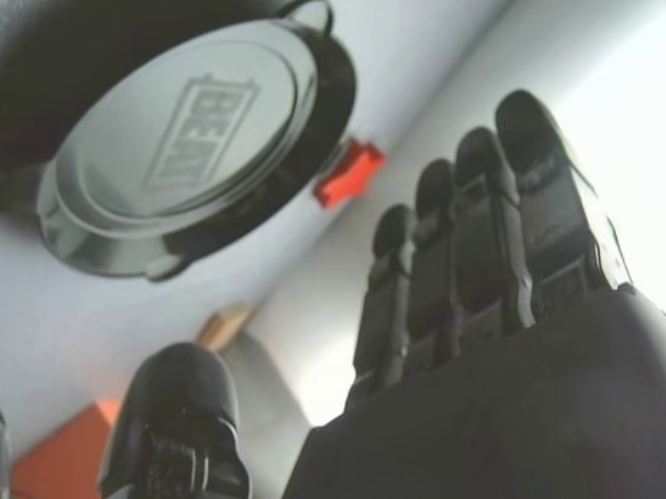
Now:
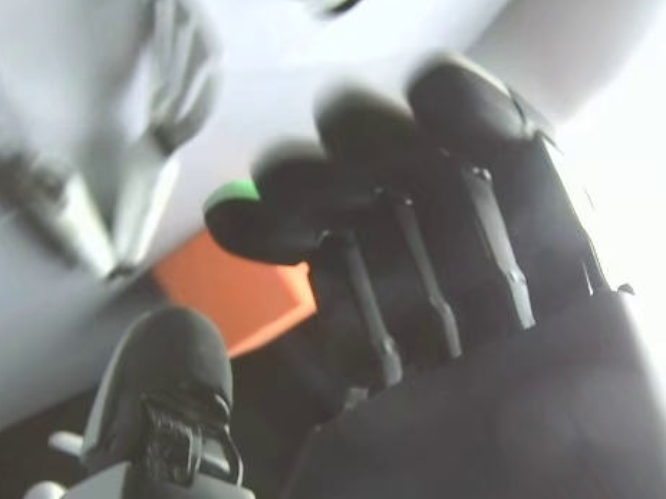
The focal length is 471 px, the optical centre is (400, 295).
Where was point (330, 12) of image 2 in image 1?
[159, 278]
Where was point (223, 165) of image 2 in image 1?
[73, 380]
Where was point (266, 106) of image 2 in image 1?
[114, 332]
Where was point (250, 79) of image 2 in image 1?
[96, 319]
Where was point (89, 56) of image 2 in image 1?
out of view
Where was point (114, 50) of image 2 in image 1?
out of view
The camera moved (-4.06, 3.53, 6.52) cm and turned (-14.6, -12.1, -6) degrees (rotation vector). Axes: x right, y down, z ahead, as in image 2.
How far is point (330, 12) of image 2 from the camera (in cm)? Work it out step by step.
Same point in image 1: (159, 278)
Lens distortion: small
Corrected for the turn = (159, 278) rotated by (14.6, 12.1, 6) degrees = (275, 141)
Parallax in y = 141 - 12 = 129 px
Pixels from centre = 141 - 295 = -154 px
Depth = (focal length · move down - pixels from centre · move ahead) / parallax = (471 · 3.53 - (-154) · 6.52) / 129 = (1662.63 - (-1004.08)) / 129 = 2666.71 / 129 = 20.7 cm
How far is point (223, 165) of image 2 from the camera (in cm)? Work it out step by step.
Same point in image 1: (73, 380)
Lens distortion: small
Corrected for the turn = (73, 380) rotated by (14.6, 12.1, 6) degrees = (204, 230)
Parallax in y = 230 - 165 = 65 px
Pixels from centre = 230 - 295 = -65 px
Depth = (focal length · move down - pixels from centre · move ahead) / parallax = (471 · 3.53 - (-65) · 6.52) / 65 = (1662.63 - (-423.8)) / 65 = 2086.43 / 65 = 32.1 cm
